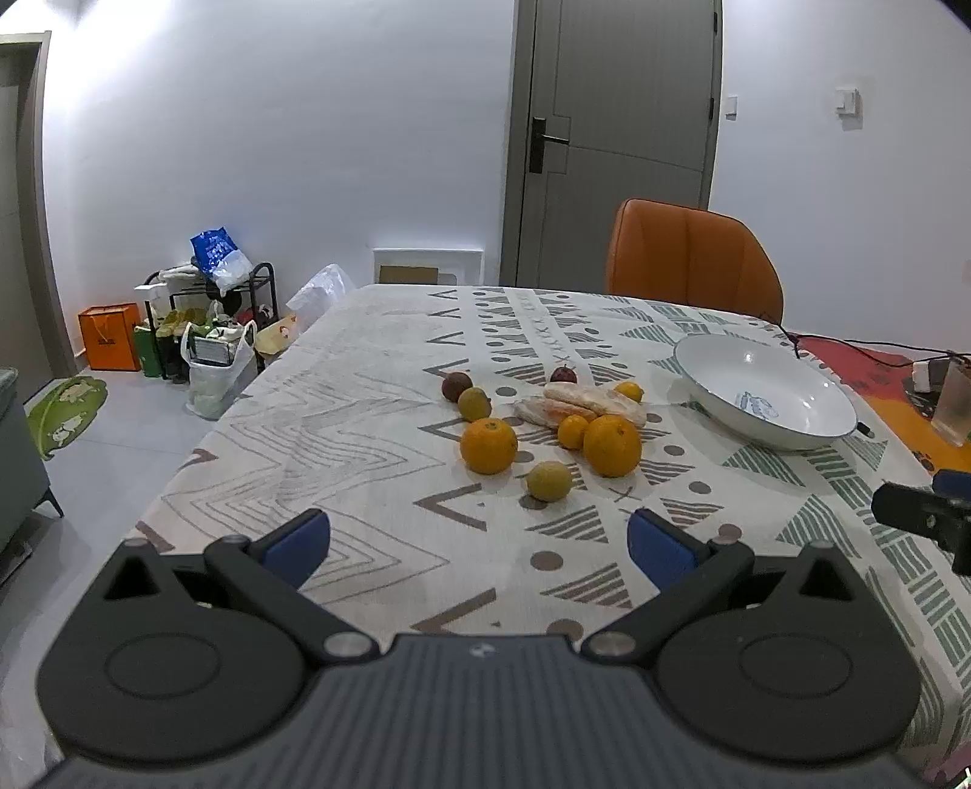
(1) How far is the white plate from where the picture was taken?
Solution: 43.7cm
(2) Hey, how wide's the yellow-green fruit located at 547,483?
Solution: 3.0cm
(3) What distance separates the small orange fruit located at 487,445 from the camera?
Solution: 29.8cm
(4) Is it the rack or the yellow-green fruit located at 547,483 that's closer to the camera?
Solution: the yellow-green fruit
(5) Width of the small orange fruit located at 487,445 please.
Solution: 3.8cm
